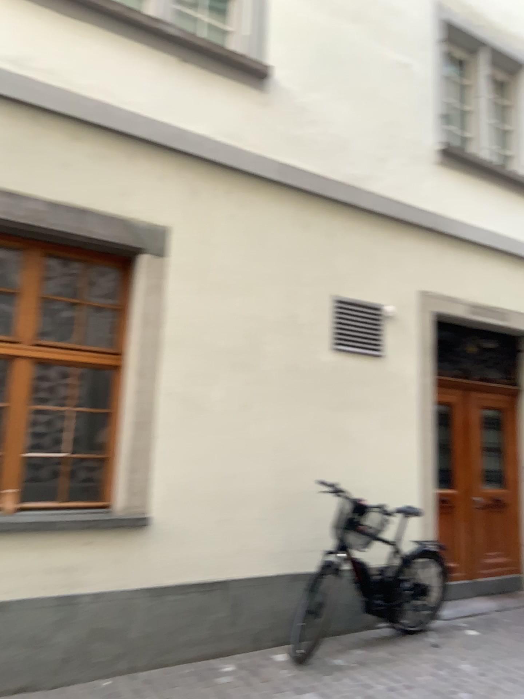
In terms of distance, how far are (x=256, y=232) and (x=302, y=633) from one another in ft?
10.4

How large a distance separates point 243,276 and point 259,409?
1077mm

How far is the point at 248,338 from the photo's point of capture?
15.4 feet

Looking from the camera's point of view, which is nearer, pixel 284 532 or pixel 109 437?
pixel 109 437

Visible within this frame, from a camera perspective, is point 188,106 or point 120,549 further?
point 188,106

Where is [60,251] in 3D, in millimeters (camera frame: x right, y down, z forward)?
(-1504, -713, 4367)

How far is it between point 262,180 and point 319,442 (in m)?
2.24

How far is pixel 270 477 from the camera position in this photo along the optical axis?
15.2 ft

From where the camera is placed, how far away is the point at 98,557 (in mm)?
3861

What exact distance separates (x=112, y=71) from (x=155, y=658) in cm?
413

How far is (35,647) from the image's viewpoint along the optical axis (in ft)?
11.8

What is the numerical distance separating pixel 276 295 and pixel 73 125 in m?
1.96

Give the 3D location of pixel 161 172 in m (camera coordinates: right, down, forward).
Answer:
(-0.77, -1.32, 4.45)

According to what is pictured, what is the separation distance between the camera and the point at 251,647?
14.2 feet

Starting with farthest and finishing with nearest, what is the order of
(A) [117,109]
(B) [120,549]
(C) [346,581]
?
1. (C) [346,581]
2. (A) [117,109]
3. (B) [120,549]

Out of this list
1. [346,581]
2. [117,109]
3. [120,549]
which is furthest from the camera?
[346,581]

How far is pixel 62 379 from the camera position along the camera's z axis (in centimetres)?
412

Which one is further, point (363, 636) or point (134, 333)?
point (363, 636)

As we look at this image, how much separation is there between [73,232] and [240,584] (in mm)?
2810

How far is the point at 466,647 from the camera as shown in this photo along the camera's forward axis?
4.48 meters

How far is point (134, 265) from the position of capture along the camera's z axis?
4328 millimetres

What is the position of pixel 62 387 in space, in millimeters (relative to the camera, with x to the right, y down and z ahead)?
(-1402, 281, 4125)

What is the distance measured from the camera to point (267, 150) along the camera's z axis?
4875 mm
